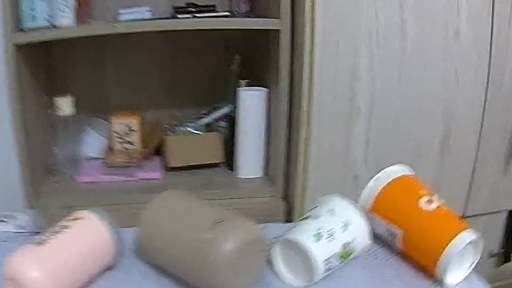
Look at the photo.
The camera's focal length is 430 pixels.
<question>For a vector drawn from the tan cup at (202, 249) to the pink cup at (61, 258) in image coordinates, does its horizontal component point left or right?</question>
<answer>Left</answer>
<question>A puck slides from the pink cup at (61, 258) horizontally toward the right border of the image. Will it go over the image's central vertical line?</question>
<answer>Yes</answer>
<question>If the image were flipped left-to-right, on which side of the orange cup at (420, 223) would the floral cup at (323, 246) be, right or left?</question>
<answer>Right</answer>
<question>If this photo were printed on thin paper and viewed from the front, which side would the orange cup at (420, 223) be on, right or left?</question>
<answer>Right</answer>
<question>If you scanned the image starting at its left edge, which would you reach last, the floral cup at (323, 246) or the tan cup at (202, 249)?</question>
<answer>The floral cup</answer>
